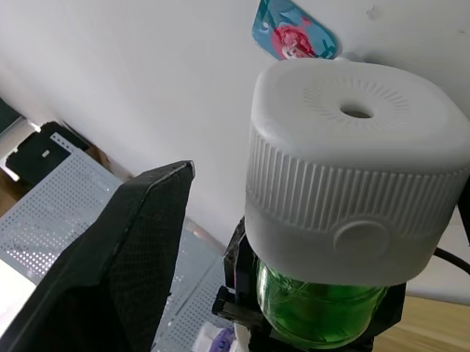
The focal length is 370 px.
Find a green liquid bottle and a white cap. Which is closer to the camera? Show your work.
Green liquid bottle: at (313, 315), depth ≈ 10.7 cm
White cap: at (365, 152), depth ≈ 7.0 cm
Compare the depths: 7.0 < 10.7
Closer: white cap
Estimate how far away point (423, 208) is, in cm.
7.7
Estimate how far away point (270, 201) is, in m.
0.080
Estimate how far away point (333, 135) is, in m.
0.072
